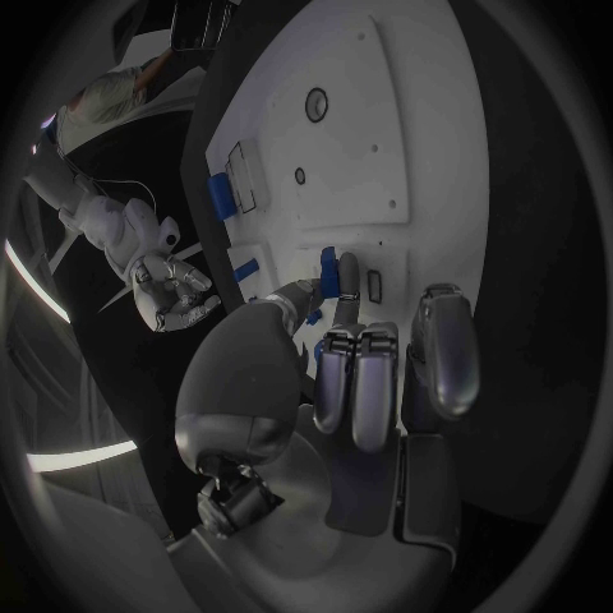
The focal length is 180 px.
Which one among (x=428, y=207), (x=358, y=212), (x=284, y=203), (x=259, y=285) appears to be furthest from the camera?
(x=259, y=285)

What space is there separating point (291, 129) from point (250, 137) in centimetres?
8.1

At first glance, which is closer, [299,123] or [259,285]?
[299,123]

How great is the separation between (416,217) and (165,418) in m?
1.586

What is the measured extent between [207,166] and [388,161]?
1.202 feet

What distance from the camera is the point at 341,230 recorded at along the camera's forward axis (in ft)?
0.463

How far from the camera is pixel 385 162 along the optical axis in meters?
0.086

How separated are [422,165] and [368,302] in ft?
0.309

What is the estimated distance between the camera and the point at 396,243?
113mm

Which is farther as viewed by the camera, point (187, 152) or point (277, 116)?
point (187, 152)

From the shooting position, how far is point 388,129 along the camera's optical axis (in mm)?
75

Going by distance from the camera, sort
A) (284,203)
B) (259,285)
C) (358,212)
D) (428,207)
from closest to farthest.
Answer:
(428,207) → (358,212) → (284,203) → (259,285)

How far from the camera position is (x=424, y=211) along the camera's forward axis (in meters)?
0.089

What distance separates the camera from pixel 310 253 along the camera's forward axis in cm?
16.7

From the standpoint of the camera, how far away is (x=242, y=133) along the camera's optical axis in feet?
0.550

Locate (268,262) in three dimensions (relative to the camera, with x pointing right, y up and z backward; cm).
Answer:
(-5.5, 5.1, -23.3)

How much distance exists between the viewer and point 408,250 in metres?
0.109

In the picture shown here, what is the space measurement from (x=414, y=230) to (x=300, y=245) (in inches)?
4.58

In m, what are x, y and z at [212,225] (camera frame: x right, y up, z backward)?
(-0.245, 0.170, -0.384)

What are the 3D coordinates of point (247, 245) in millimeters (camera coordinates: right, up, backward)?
(-95, 77, -251)

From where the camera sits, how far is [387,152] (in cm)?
8.2

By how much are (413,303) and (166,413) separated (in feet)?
5.053
